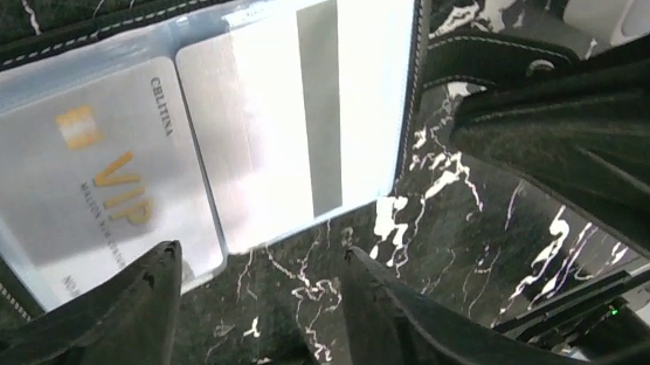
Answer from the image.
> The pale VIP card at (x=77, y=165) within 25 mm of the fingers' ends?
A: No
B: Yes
A
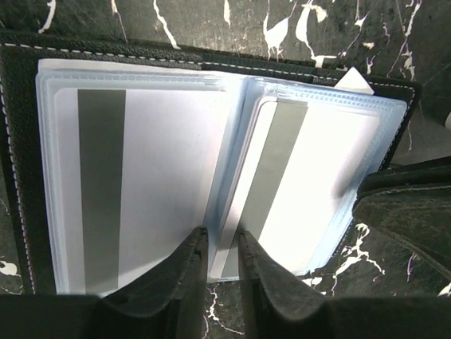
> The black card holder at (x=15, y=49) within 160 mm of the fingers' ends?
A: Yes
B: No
A
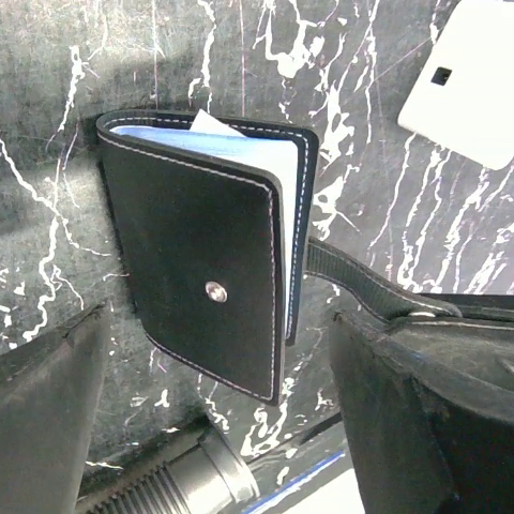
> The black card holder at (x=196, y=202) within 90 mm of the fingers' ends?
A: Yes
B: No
A
